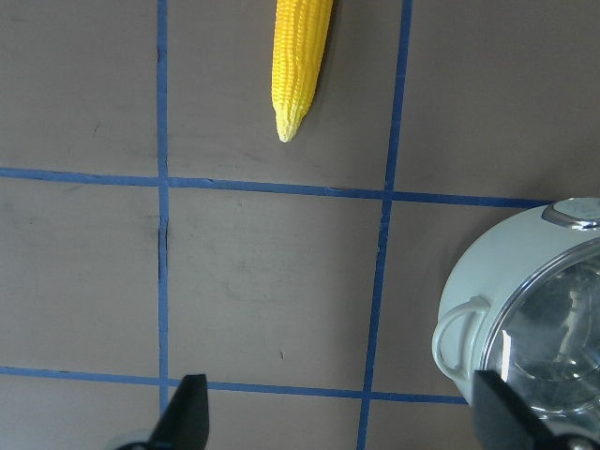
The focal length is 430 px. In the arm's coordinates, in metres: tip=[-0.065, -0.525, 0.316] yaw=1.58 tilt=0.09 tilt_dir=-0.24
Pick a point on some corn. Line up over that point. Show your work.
Corn: pixel (301, 19)
Spot straight below the gripper: (320, 223)
Offset right in the picture ≈ -0.018 m
Offset up in the picture ≈ 0.195 m
Picture right, in the arm's axes = (cos(yaw), sin(yaw)) = (cos(1.58), sin(1.58)) = (-0.009, 1.000)
Picture up, in the arm's axes = (-sin(yaw), cos(yaw)) = (-1.000, -0.009)
Move = offset right · picture right + offset up · picture up = -0.018 · (-0.009, 1.000) + 0.195 · (-1.000, -0.009) = (-0.195, -0.020) m
Target = tip + move = (-0.065, -0.525) + (-0.195, -0.020) = (-0.260, -0.545) m
Length of the move = √((-0.195)² + (-0.020)²) = 0.196 m
Lined up to begin with (within 0.02 m)? 0.196 ≥ 0.02, so no
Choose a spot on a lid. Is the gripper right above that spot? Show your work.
Lid: pixel (542, 347)
Spot straight below the gripper: (320, 223)
Offset right in the picture ≈ 0.217 m
Offset up in the picture ≈ -0.114 m
Picture right, in the arm's axes = (cos(yaw), sin(yaw)) = (cos(1.58), sin(1.58)) = (-0.009, 1.000)
Picture up, in the arm's axes = (-sin(yaw), cos(yaw)) = (-1.000, -0.009)
Move = offset right · picture right + offset up · picture up = 0.217 · (-0.009, 1.000) + (-0.114) · (-1.000, -0.009) = (0.112, 0.218) m
Target = tip + move = (-0.065, -0.525) + (0.112, 0.218) = (0.047, -0.307) m
Length of the move = √(0.112² + 0.218²) = 0.245 m
Lined up (within 0.02 m)? 0.245 ≥ 0.02, so no
